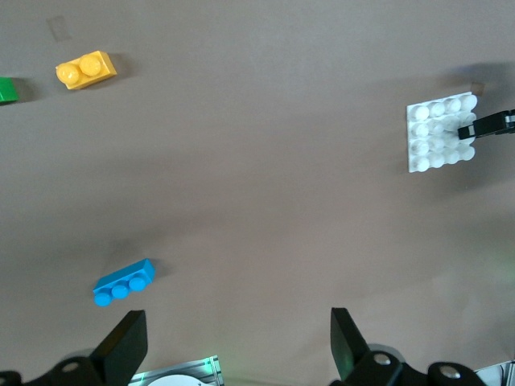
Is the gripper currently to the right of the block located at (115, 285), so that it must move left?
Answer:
Yep
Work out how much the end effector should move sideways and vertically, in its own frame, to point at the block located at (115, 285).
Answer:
23.3 cm to the left / 11.9 cm down
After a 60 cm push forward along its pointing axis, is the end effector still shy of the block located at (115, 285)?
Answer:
Nope
